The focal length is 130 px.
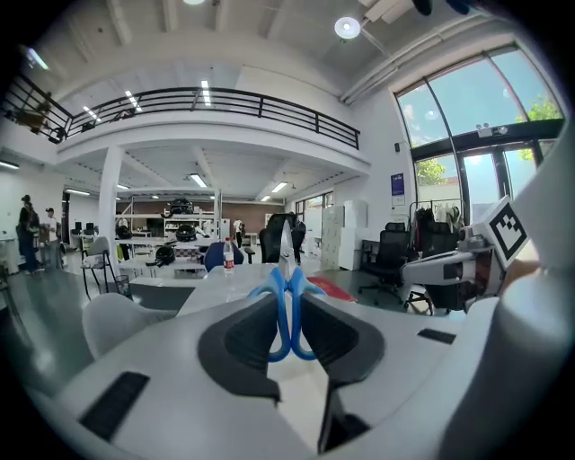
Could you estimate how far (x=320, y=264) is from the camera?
13.187ft

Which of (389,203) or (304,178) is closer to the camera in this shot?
(389,203)

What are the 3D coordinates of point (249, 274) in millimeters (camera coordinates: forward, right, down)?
(815, -241, 284)

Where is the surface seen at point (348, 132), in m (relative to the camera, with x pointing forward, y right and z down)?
(2.885, 1.555, -2.498)

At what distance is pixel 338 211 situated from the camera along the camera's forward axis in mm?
3494

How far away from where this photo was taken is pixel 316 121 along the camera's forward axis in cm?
253.3

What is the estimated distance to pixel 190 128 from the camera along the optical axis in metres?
1.560

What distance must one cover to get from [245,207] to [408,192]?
457.3 cm

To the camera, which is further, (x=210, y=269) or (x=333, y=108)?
(x=333, y=108)

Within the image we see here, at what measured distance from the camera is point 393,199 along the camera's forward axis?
7.957 ft

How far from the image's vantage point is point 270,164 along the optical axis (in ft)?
10.815

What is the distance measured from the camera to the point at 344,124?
2771mm

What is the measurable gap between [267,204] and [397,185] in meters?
3.987

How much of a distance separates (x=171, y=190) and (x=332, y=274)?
3.539 m

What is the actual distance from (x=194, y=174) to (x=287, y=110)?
8.539ft

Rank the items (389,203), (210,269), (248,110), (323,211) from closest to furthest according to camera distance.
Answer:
(210,269) < (248,110) < (389,203) < (323,211)

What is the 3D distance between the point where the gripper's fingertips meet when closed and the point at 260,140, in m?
2.455

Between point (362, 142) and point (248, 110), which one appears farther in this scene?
point (362, 142)

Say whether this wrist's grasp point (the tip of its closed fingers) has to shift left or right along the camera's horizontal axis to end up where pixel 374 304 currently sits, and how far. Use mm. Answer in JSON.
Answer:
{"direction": "right", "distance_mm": 1167}

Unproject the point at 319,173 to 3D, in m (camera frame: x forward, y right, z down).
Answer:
(3.838, 0.951, -1.670)

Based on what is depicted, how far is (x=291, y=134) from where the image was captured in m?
2.085

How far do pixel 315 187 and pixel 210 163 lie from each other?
3503mm

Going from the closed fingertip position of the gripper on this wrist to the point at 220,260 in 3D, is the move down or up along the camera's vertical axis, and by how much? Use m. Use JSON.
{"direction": "down", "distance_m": 0.297}

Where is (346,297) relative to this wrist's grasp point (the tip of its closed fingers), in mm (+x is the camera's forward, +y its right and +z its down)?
(349, 214, 206)

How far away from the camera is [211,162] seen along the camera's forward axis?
293.9 cm

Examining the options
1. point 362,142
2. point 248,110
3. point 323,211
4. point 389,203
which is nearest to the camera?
point 248,110

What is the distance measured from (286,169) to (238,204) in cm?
203.8
